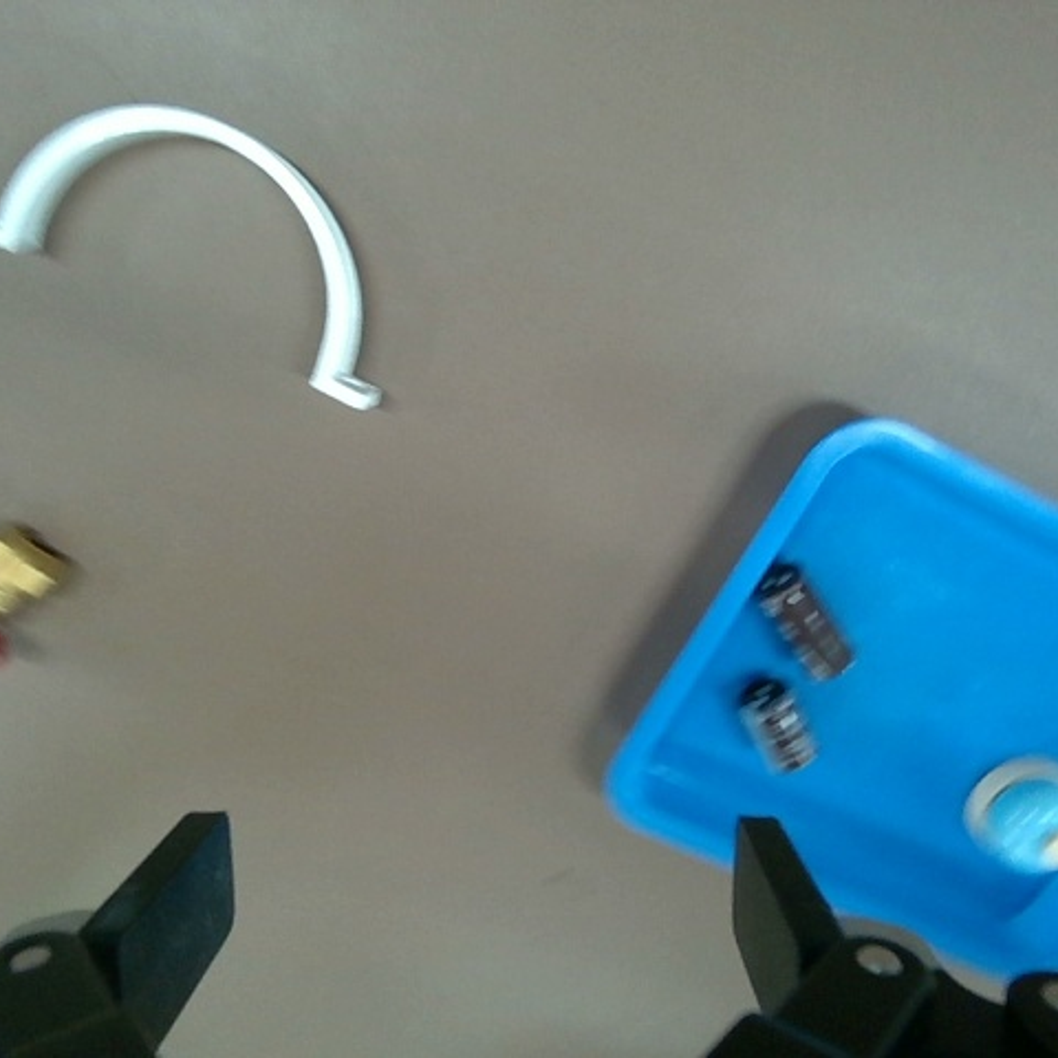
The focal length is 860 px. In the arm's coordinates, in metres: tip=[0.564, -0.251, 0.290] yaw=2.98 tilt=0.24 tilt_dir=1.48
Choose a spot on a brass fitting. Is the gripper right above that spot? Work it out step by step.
Brass fitting: at (23, 567)
Going straight down, the gripper lands at: (505, 476)
Gap right in the image ≈ -0.251 m
Gap up in the image ≈ -0.039 m
Image right, in the arm's axes = (cos(yaw), sin(yaw)) = (cos(2.98), sin(2.98)) = (-0.987, 0.161)
Image up, in the arm's axes = (-sin(yaw), cos(yaw)) = (-0.161, -0.987)
Move = gap right · image right + gap up · image up = -0.251 · (-0.987, 0.161) + (-0.039) · (-0.161, -0.987) = (0.254, -0.002) m
Target = tip + move = (0.564, -0.251) + (0.254, -0.002) = (0.818, -0.253) m
Length of the move = √(0.254² + (-0.002)²) = 0.254 m
Lined up (within 0.02 m)? 0.254 ≥ 0.02, so no
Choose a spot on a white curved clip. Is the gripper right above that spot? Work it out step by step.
White curved clip: at (91, 137)
Going straight down, the gripper lands at: (505, 476)
Gap right in the image ≈ -0.176 m
Gap up in the image ≈ 0.163 m
Image right, in the arm's axes = (cos(yaw), sin(yaw)) = (cos(2.98), sin(2.98)) = (-0.987, 0.161)
Image up, in the arm's axes = (-sin(yaw), cos(yaw)) = (-0.161, -0.987)
Move = gap right · image right + gap up · image up = -0.176 · (-0.987, 0.161) + 0.163 · (-0.161, -0.987) = (0.147, -0.189) m
Target = tip + move = (0.564, -0.251) + (0.147, -0.189) = (0.711, -0.440) m
Length of the move = √(0.147² + (-0.189)²) = 0.239 m
Lined up (within 0.02 m)? 0.239 ≥ 0.02, so no
